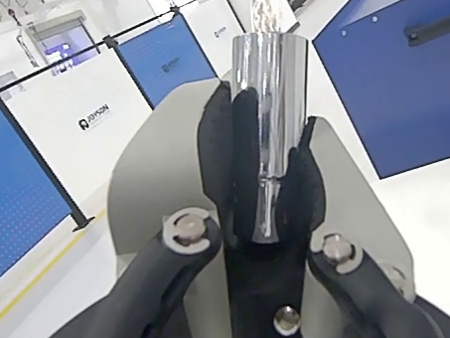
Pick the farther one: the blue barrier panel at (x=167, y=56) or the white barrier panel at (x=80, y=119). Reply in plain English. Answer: The more distant is the blue barrier panel.
